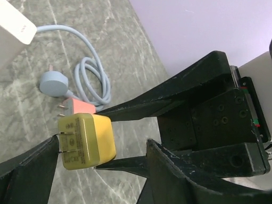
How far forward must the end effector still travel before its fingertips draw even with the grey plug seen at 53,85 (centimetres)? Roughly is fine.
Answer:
The axial distance from the jaws to the grey plug seen at 53,85 is 12 cm.
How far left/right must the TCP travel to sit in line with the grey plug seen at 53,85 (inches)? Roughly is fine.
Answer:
The side-to-side move that centers the gripper on the grey plug seen at 53,85 is 3 in left.
